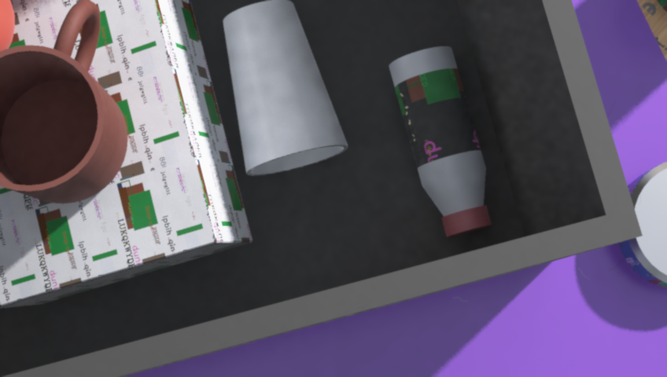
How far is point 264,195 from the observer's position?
0.755m

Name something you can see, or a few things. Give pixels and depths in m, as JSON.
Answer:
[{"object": "cup", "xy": [278, 90], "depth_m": 0.699}, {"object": "bottle", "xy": [443, 137], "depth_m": 0.716}]

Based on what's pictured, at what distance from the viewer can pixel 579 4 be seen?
77.4cm

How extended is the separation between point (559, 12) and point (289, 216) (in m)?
0.270

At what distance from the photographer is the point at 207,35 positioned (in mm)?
768

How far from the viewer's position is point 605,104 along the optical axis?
765 millimetres

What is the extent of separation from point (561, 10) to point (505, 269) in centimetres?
12.9

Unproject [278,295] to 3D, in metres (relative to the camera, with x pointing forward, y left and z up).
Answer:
(0.747, 0.036, -0.071)

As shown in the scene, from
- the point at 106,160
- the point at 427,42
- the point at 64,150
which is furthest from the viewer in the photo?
the point at 427,42

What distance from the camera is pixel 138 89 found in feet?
2.184

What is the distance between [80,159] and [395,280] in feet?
0.744

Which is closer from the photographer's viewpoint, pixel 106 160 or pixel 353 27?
pixel 106 160

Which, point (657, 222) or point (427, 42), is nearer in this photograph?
point (657, 222)

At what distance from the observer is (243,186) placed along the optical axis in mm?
756

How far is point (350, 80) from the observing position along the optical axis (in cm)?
76.4

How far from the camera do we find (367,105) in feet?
2.500

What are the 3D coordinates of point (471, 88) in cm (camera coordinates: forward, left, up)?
(76.4, -9.3, 6.8)

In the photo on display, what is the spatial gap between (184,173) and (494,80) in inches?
8.13
